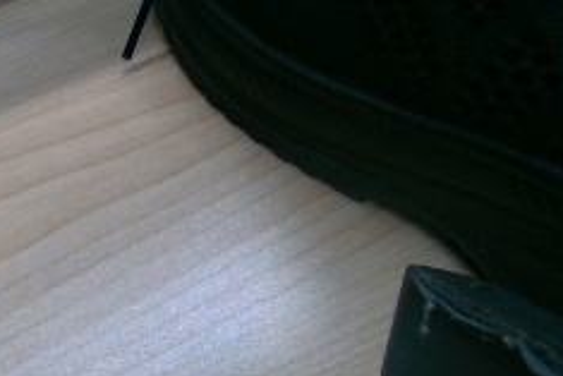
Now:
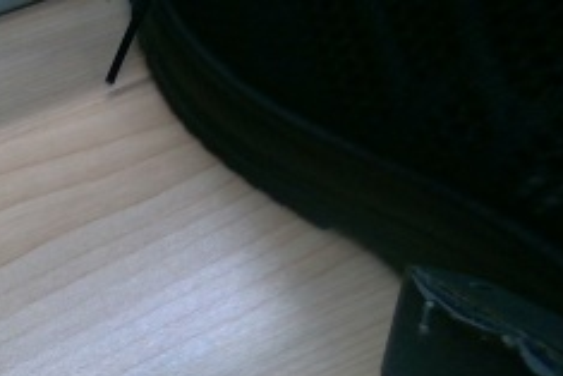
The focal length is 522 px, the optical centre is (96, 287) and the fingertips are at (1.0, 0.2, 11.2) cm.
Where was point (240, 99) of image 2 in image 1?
[269, 64]
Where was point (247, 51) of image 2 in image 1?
[276, 11]
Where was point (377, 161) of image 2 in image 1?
[425, 121]
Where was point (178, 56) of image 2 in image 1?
[199, 25]
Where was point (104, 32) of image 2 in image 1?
[119, 6]
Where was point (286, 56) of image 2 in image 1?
[319, 13]
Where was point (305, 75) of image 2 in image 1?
[341, 32]
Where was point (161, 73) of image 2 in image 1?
[181, 45]
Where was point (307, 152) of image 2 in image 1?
[344, 116]
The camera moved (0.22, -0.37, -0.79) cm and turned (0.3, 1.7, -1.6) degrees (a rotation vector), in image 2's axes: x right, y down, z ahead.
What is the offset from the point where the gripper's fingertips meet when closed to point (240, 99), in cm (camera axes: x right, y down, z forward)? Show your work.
Same point in image 1: (269, 64)
Lens distortion: small
Corrected for the turn = (269, 64) rotated by (-0.3, -1.7, 1.6) degrees = (258, 74)
Disparity in y = 74 - 99 = -25 px
Pixels from centre = 74 - 287 = -213 px
Depth = (focal length * move down - pixels from centre * move ahead) / disparity = (522 * (-0.37) - (-213) * (-0.79)) / (-25) = (-193.14 - 168.27) / (-25) = -361.41 / (-25) = 14.5 cm
Right of the camera = (x - centre x) * depth / focal length = (240 - 96) * 14.5 / 522 = 4.0 cm
Down from the camera = (y - centre y) * depth / focal length = (99 - 287) * 14.5 / 522 = -5.2 cm
Offset = (right, down, depth) - fingertips = (4.0, -5.2, 14.5) - (1.0, 0.2, 11.2) = (3.0, -5.4, 3.3) cm
If I closed now, would that point be between the fingertips? no
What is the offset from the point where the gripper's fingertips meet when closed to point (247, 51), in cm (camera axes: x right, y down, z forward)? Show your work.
Same point in image 1: (276, 11)
Lens distortion: small
Corrected for the turn = (276, 11) rotated by (-0.3, -1.7, 1.6) degrees = (266, 22)
Disparity in y = 22 - 51 = -29 px
Pixels from centre = 22 - 287 = -265 px
Depth = (focal length * move down - pixels from centre * move ahead) / disparity = (522 * (-0.37) - (-265) * (-0.79)) / (-29) = (-193.14 - 209.35) / (-29) = -402.49 / (-29) = 13.9 cm
Right of the camera = (x - centre x) * depth / focal length = (247 - 96) * 13.9 / 522 = 4.0 cm
Down from the camera = (y - centre y) * depth / focal length = (51 - 287) * 13.9 / 522 = -6.3 cm
Offset = (right, down, depth) - fingertips = (4.0, -6.3, 13.9) - (1.0, 0.2, 11.2) = (3.0, -6.5, 2.7) cm
If I closed now, would that point be between the fingertips? no
